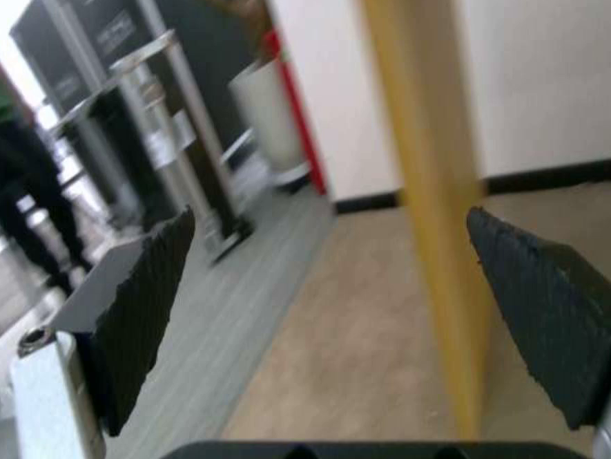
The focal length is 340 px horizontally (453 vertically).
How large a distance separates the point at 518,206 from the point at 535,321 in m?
0.99

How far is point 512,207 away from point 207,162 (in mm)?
1114

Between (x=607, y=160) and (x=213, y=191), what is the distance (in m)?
1.30

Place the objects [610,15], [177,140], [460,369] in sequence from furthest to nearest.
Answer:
[177,140], [610,15], [460,369]

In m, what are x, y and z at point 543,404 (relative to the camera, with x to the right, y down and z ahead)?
(0.418, 0.230, 0.583)

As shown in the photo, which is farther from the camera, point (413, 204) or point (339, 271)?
point (339, 271)

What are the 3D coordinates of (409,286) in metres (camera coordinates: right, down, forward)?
(0.280, 0.115, 0.907)

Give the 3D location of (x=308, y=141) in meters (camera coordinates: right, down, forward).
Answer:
(0.014, -0.282, 1.423)

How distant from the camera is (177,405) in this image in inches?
39.14

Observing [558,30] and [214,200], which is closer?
[558,30]

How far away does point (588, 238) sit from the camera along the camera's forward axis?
75.8 centimetres

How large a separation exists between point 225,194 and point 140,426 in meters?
0.74

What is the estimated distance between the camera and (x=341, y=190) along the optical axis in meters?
1.27

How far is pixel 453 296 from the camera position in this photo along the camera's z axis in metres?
0.48

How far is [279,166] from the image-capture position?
160.6 cm

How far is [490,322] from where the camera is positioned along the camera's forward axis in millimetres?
726

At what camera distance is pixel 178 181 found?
1366 mm

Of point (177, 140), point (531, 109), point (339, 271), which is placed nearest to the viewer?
point (531, 109)

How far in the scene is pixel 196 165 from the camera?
139.2 centimetres

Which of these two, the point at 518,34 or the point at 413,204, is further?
the point at 518,34

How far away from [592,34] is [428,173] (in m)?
0.67

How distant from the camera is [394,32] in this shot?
0.34 metres
